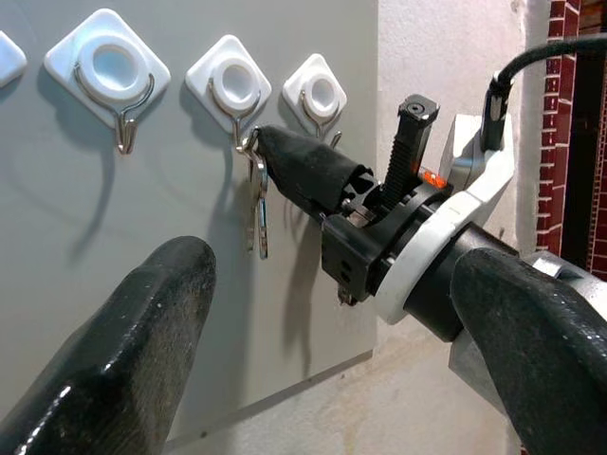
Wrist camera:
> Estimate how far pixel 101,315 lies from the keys at 259,203 in the physical scene. (in millimeters) No need to be exact.
164 millimeters
> how far away is the keys at 259,203 from the camera in this shot
(in millimeters) No need to be exact.
225 millimeters
> Estimate the camera's range to pixel 385,71. (in millimeters) No need to be exact.
296 millimeters
> Pixel 112,192 — depth, in millimeters? No need to be exact.
184 millimeters
> If I'm looking through this camera, how far away is pixel 440,248, in millimeters? No need to be exact.
140 millimeters
> How far off is pixel 101,315 from whoever took this picture, in millimeters? No need to be exact.
63 millimeters
